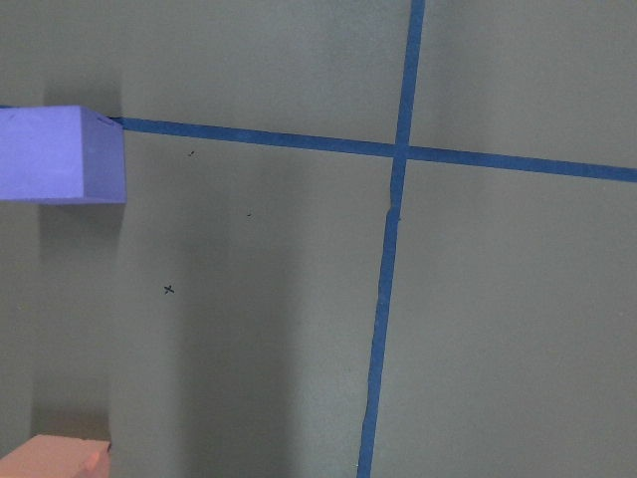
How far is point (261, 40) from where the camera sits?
13.75 inches

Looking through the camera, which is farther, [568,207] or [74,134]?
[568,207]

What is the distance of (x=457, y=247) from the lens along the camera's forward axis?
348 mm

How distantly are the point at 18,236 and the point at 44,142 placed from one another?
4.15 inches

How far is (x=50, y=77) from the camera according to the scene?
14.00 inches

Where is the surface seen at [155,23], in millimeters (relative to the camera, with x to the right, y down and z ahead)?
(-125, -164, 352)

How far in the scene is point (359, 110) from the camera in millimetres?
348

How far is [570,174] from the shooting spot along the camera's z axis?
13.54 inches

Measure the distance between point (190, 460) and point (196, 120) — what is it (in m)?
0.26

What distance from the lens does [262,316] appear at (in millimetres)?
354

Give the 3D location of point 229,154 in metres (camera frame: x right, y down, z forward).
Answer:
(-0.069, -0.063, 0.352)

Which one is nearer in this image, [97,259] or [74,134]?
[74,134]

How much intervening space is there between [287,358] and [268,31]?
0.25 m

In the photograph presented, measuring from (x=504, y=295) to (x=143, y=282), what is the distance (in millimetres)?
276

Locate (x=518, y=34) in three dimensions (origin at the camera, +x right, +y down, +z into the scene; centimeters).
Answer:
(14.8, -15.2, 34.3)

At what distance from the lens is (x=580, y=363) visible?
347 mm

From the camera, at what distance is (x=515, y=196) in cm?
34.6

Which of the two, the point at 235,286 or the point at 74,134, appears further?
the point at 235,286

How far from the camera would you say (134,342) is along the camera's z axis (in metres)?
0.36

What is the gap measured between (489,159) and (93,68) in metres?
0.31

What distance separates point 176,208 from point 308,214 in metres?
0.10
